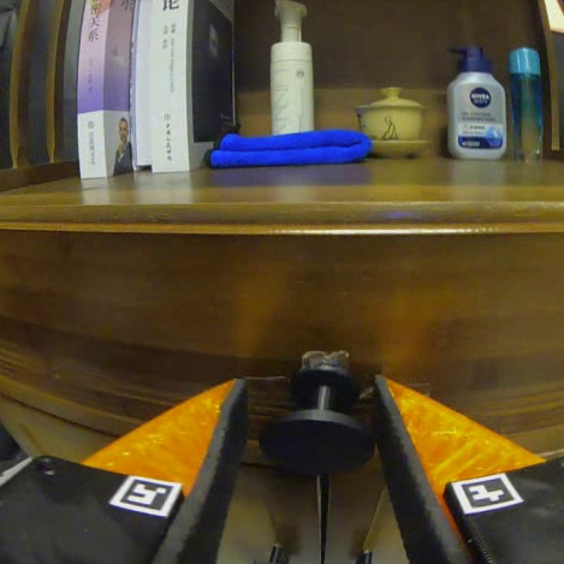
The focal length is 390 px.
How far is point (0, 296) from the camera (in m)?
0.15
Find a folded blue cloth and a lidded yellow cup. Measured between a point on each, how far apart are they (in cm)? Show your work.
Folded blue cloth: at (290, 148), depth ≈ 32.6 cm
Lidded yellow cup: at (391, 120), depth ≈ 37.4 cm
Difference in the image plane ≈ 10.7 cm
Depth difference = 37.4 - 32.6 = 4.8 cm
Total distance = √(difference in the image plane² + depth difference²) = √(10.7² + 4.8²) = 11.7 cm
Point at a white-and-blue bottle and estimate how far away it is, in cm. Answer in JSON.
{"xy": [475, 108], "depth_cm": 36.2}
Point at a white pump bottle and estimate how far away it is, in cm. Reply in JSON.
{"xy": [291, 76], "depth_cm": 36.3}
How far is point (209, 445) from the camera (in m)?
0.09
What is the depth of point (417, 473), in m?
0.08
